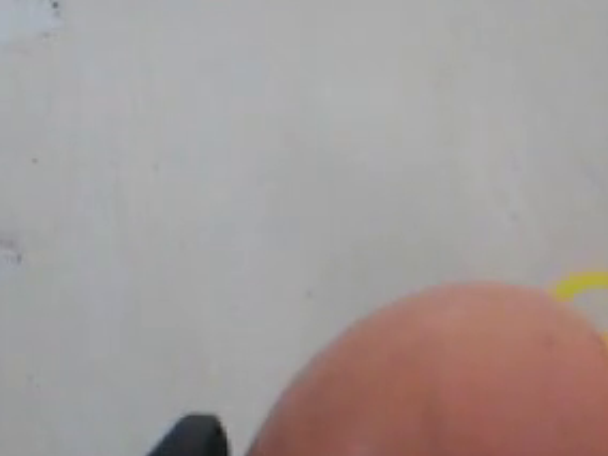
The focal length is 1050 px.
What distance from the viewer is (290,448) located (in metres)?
0.099

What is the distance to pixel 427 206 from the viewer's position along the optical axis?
233mm

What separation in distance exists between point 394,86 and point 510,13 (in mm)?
36

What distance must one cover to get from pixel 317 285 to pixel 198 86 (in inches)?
2.65

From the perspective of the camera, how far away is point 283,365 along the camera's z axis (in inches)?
8.66

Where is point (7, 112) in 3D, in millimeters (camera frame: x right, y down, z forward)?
(-73, -29, 273)

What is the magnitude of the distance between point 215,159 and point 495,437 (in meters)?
0.168

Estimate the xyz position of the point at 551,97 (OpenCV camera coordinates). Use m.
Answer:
(0.058, -0.031, 0.243)

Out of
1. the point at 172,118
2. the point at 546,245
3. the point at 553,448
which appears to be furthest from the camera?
the point at 172,118

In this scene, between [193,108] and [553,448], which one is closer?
[553,448]

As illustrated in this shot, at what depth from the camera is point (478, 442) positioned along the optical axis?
0.093 m

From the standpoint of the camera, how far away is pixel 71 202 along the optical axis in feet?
0.832

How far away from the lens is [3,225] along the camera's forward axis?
0.832 ft

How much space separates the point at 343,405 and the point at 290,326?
12.7cm

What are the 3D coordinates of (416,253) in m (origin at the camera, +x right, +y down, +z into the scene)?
(0.024, 0.006, 0.228)

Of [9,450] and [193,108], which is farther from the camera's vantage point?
[193,108]

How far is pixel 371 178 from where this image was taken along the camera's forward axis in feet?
0.790

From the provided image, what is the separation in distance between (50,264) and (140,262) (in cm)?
2.0

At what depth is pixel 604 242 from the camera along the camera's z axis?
0.719ft

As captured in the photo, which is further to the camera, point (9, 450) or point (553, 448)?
point (9, 450)

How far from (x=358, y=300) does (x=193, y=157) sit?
0.188 ft

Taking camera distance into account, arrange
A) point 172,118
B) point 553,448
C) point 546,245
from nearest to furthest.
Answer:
point 553,448 < point 546,245 < point 172,118

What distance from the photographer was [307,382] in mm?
104
